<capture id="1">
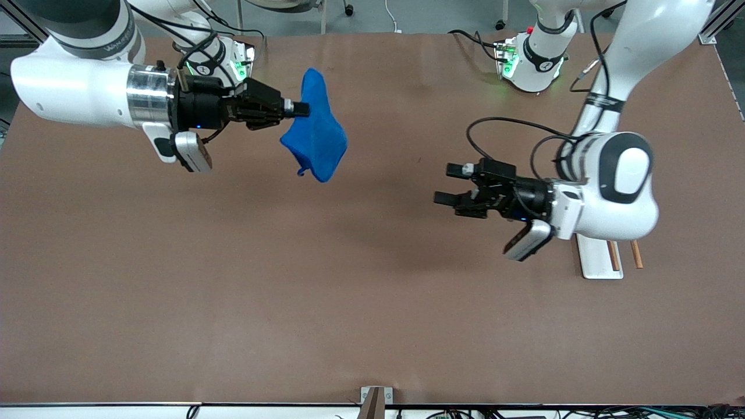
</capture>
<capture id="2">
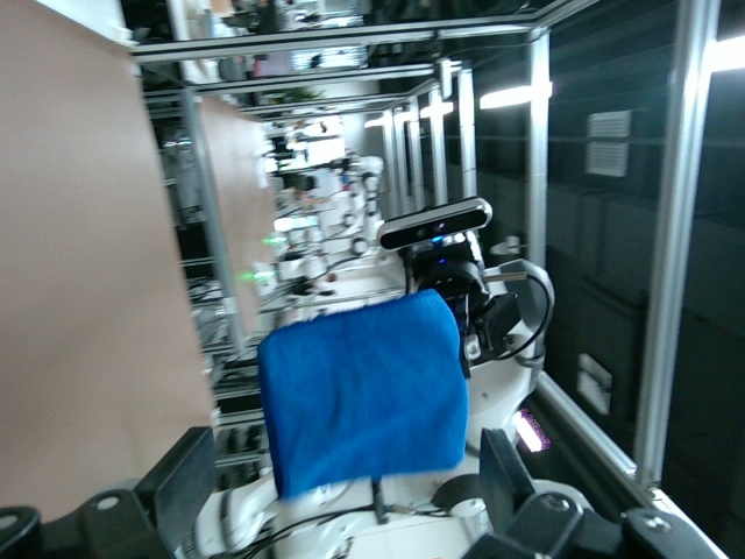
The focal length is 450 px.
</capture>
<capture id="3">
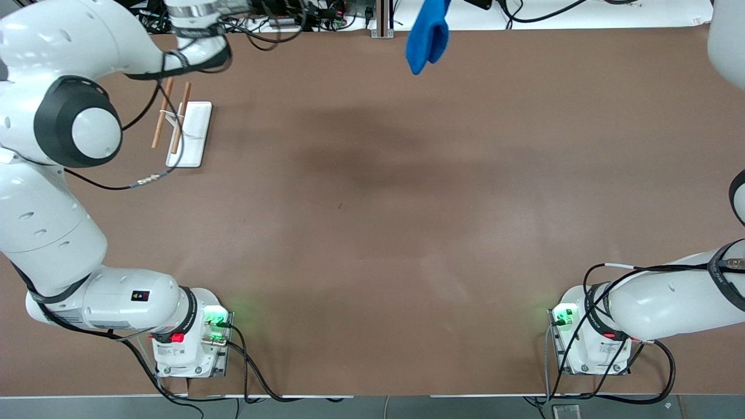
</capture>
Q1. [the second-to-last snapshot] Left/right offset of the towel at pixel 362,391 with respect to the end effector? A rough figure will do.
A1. Right 2 millimetres

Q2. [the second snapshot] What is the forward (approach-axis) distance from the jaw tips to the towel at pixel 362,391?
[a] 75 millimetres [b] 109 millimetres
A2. [b] 109 millimetres

